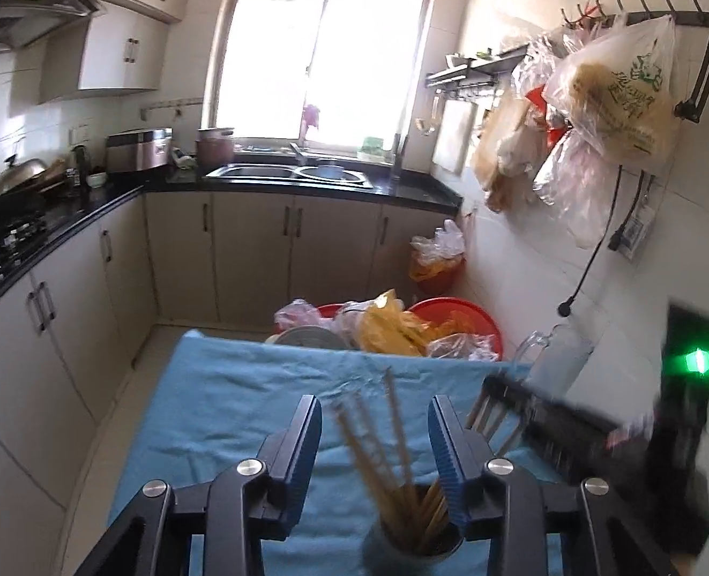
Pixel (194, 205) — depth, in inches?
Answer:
51.5in
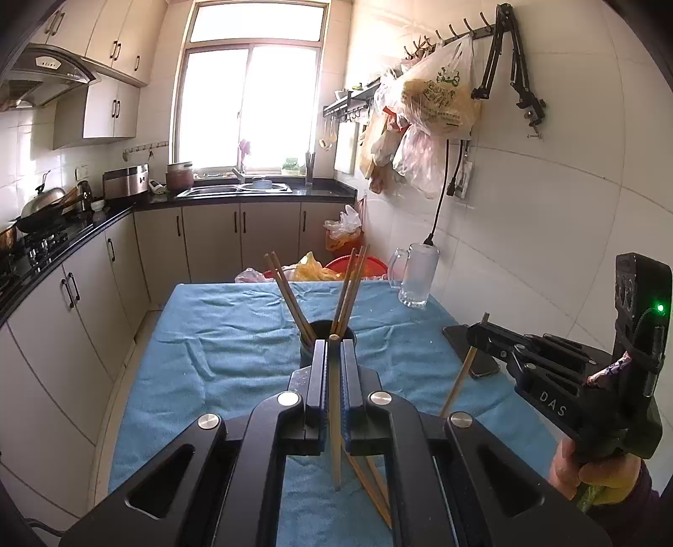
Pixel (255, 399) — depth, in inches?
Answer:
14.1in
